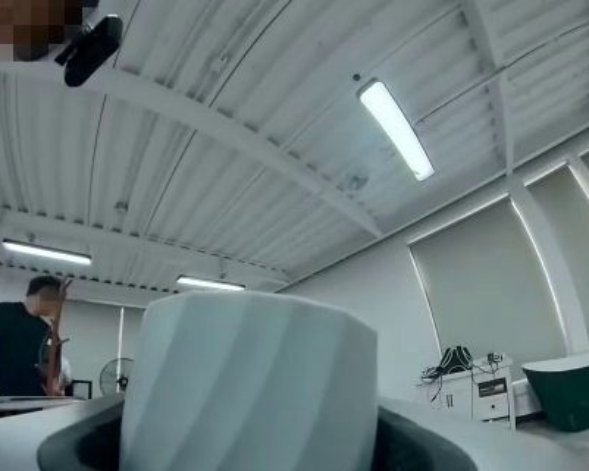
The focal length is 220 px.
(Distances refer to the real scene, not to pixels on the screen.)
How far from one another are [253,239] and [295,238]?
0.711 metres

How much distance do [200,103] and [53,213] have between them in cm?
248.3

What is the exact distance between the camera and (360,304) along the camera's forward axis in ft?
12.327

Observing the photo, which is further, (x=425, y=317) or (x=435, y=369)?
(x=425, y=317)

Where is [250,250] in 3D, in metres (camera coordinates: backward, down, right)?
(-3.783, 0.243, -0.752)

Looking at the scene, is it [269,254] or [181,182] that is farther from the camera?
[269,254]

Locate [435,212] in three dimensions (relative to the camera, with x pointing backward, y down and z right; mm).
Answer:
(-3450, -432, 2243)

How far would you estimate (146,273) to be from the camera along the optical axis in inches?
148.08

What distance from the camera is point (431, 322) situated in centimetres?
293.7

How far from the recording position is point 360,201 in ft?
10.680

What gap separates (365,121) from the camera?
2.192 m

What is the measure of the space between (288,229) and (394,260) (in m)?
1.812

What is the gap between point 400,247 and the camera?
3659 millimetres

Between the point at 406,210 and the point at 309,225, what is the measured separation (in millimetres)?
1574

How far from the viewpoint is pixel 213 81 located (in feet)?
5.178

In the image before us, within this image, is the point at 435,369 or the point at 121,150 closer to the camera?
the point at 121,150

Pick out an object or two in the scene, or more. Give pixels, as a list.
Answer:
- cup (251,449)

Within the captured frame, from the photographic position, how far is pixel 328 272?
4.449 m
